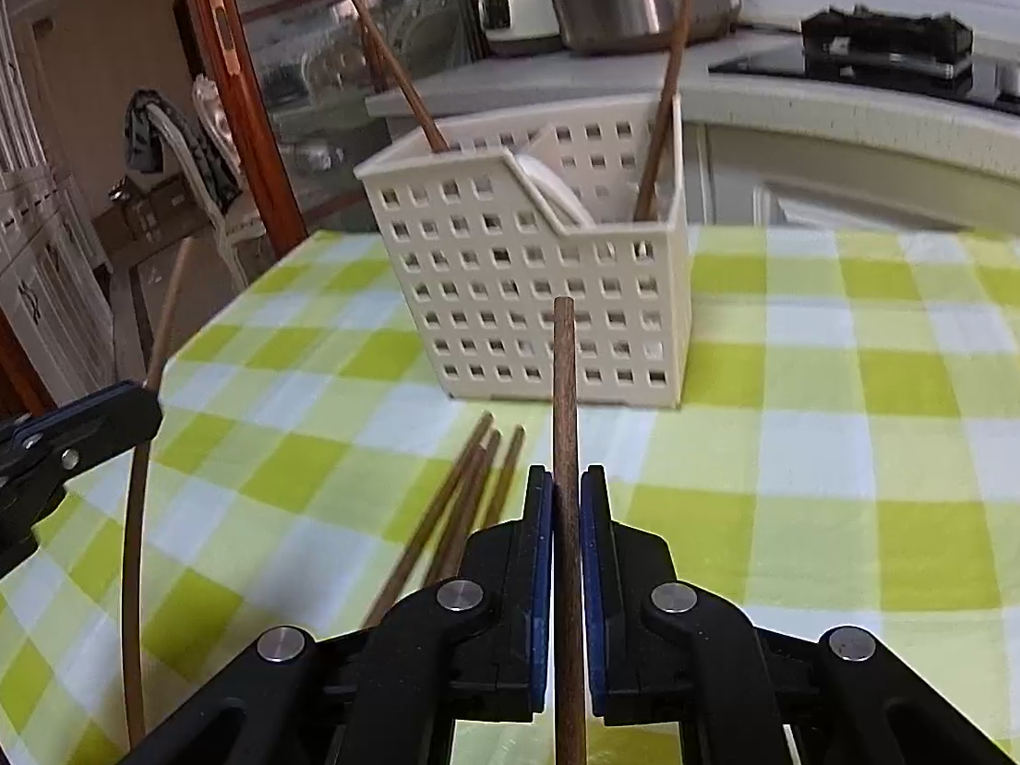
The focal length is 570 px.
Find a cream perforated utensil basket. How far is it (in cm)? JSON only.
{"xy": [480, 251], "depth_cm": 26.5}
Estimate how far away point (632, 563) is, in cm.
9.0
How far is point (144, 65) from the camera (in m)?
3.67
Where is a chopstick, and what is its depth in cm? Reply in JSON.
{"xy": [660, 122], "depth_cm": 27.1}
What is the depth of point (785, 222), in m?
0.58
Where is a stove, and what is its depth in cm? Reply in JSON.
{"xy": [824, 55], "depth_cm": 60.1}
